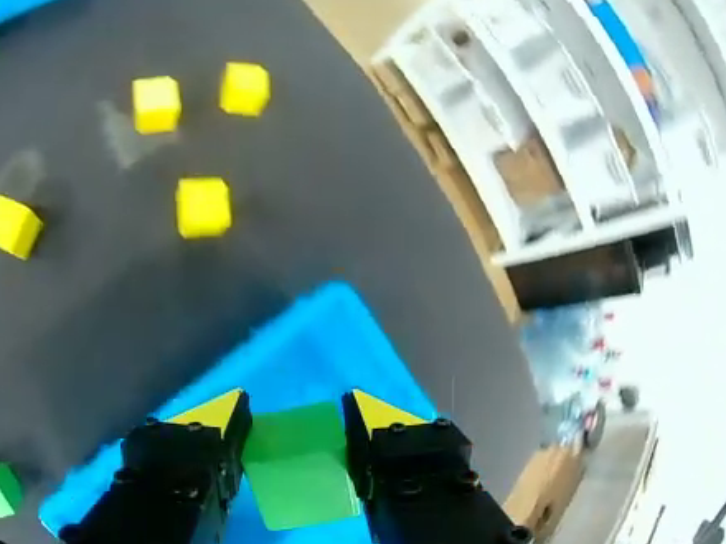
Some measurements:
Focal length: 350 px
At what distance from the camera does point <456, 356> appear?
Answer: about 34.2 cm
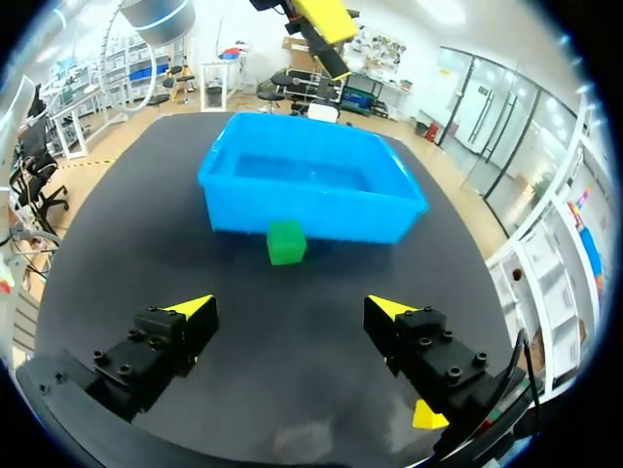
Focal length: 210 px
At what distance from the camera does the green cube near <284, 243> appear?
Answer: about 17.9 cm
